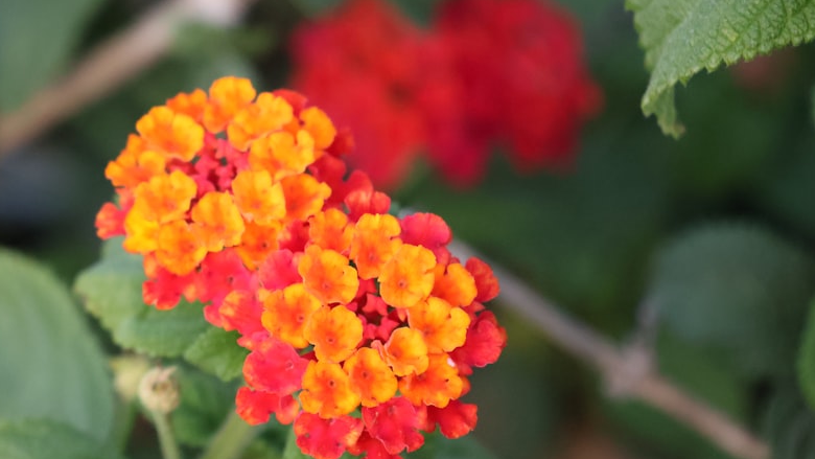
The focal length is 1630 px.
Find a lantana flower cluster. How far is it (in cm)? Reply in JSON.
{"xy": [306, 272], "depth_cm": 16.9}
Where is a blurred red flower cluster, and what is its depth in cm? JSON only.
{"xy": [448, 81], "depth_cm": 29.1}
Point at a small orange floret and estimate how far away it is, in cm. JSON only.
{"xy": [171, 133], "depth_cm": 18.2}
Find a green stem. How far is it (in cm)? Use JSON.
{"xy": [168, 448], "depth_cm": 19.7}
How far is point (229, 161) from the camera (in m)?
0.183
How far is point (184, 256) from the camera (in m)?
0.176
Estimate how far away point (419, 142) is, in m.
0.290
